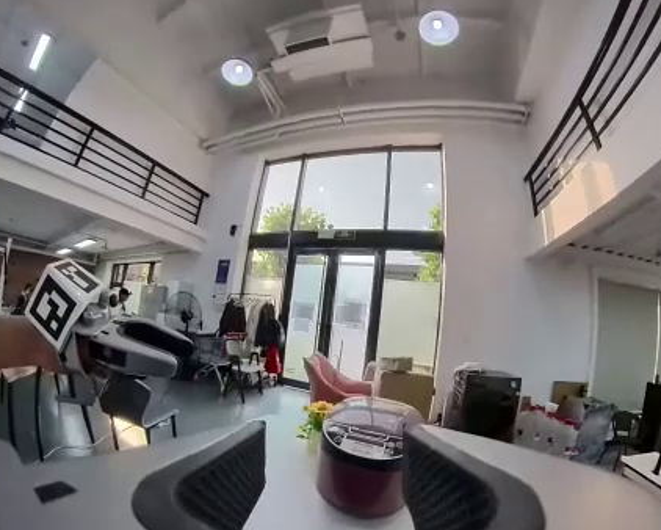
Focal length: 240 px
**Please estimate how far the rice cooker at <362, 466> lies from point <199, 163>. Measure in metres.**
6.02

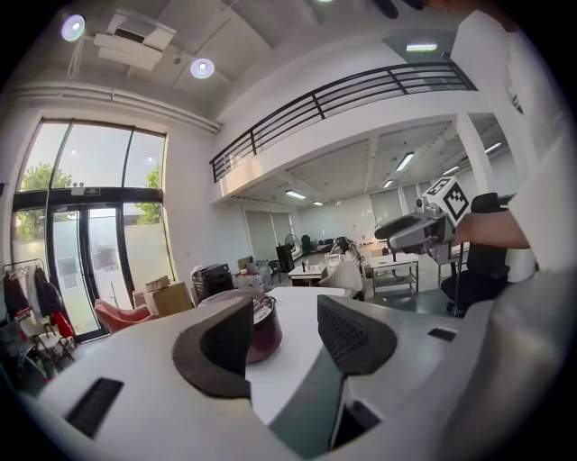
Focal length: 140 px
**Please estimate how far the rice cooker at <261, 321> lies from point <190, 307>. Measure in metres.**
2.12

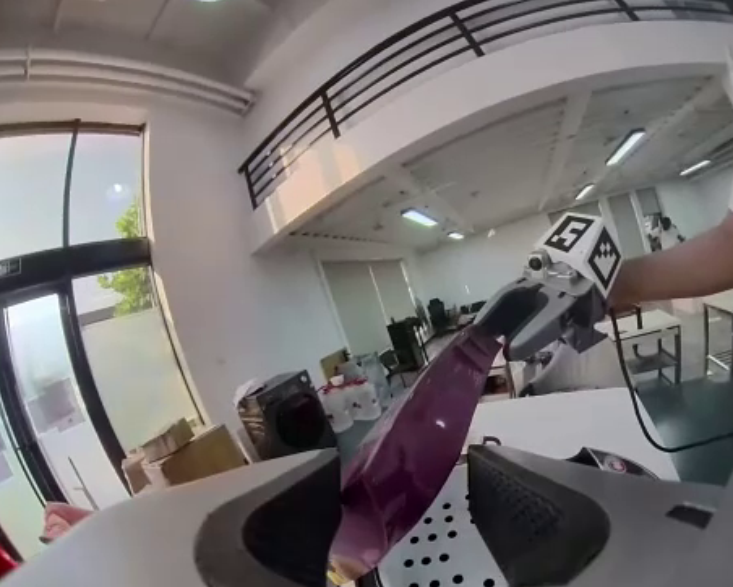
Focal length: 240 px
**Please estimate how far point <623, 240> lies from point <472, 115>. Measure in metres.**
5.62

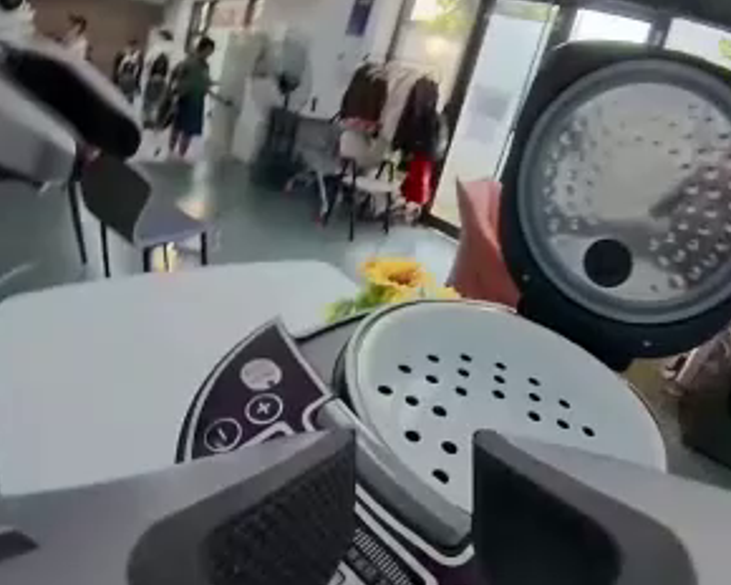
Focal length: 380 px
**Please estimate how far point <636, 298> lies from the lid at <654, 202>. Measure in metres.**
0.09

